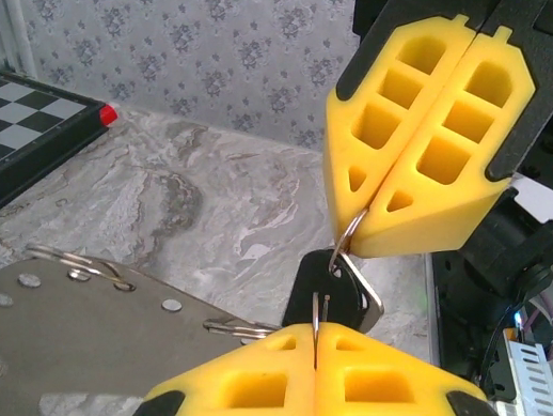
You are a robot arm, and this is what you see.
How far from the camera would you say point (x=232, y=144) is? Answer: 0.641 m
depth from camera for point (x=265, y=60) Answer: 0.668 m
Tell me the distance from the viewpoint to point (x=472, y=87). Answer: 0.105 m
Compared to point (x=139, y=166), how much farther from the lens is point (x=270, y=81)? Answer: 0.117 m
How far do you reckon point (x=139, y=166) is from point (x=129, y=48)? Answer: 0.262 m
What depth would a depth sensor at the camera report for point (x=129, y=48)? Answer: 0.713 m
